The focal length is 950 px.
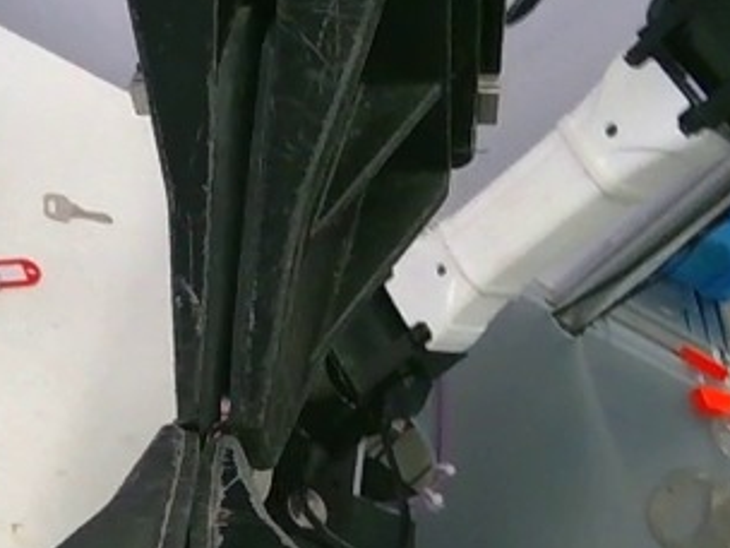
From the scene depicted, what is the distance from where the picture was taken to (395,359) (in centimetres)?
58.3

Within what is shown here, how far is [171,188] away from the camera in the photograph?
0.15 m

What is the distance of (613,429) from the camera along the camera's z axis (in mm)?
895

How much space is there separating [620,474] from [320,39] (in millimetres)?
777

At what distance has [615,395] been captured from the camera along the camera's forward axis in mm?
931

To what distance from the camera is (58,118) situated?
2.439 feet

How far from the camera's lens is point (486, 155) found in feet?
2.89

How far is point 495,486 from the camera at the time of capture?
75.9 centimetres

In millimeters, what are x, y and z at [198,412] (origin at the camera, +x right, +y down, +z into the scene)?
(-27, 22, 150)

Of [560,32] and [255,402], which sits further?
[560,32]

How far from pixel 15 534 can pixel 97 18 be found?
0.48 m

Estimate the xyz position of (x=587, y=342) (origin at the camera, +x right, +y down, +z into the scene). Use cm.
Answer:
(21.5, 6.9, 96.2)

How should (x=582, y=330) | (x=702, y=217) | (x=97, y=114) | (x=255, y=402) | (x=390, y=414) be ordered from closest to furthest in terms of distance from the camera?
(x=255, y=402), (x=390, y=414), (x=97, y=114), (x=702, y=217), (x=582, y=330)

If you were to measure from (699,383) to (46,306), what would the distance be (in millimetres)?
698

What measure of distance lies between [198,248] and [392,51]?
0.181ft

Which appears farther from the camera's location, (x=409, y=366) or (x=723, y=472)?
(x=723, y=472)

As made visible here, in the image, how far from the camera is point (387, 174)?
191 mm

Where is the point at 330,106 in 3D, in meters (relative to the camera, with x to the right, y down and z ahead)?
(-0.006, -0.025, 0.148)

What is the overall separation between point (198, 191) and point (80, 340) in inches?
19.68

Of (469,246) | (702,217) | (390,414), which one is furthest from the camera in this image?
(702,217)

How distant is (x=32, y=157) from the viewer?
0.70 m

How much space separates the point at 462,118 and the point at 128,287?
516 millimetres

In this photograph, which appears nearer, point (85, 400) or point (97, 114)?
point (85, 400)
